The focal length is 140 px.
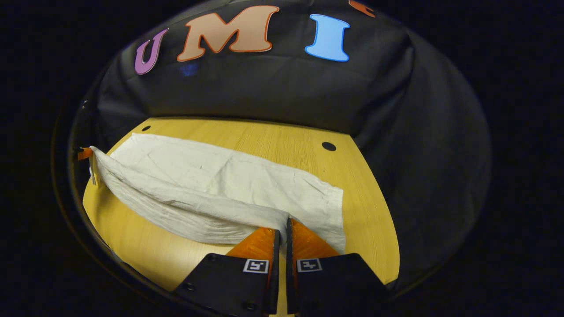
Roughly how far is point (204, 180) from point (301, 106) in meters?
0.44

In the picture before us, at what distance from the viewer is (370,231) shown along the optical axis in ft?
0.79

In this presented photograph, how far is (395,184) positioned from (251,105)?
0.77 metres

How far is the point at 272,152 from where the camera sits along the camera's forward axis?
1.399 feet

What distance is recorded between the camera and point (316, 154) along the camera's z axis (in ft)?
1.47

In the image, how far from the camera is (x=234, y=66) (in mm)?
369

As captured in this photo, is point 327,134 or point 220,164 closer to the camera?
point 220,164

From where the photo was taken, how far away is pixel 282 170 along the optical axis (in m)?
0.36

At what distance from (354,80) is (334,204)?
1.647 feet

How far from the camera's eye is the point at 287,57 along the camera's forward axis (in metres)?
0.36

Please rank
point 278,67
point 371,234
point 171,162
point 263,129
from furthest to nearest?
point 263,129
point 278,67
point 171,162
point 371,234

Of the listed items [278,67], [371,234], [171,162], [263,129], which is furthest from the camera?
[263,129]

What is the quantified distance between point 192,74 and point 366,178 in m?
0.76

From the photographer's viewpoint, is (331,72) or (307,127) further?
(307,127)

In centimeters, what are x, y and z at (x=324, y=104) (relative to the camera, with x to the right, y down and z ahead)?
(16.1, -25.6, 48.8)

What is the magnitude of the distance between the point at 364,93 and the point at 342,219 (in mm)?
528

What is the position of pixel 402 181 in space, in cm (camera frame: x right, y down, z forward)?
(56.2, 10.1, 47.8)

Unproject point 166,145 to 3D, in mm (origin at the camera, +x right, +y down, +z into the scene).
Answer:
(-398, -69, 363)

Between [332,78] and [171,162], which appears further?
[332,78]

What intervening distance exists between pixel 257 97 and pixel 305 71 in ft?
0.68

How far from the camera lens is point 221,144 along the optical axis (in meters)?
0.43

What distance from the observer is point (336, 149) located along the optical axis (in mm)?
490

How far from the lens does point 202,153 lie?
0.36 metres
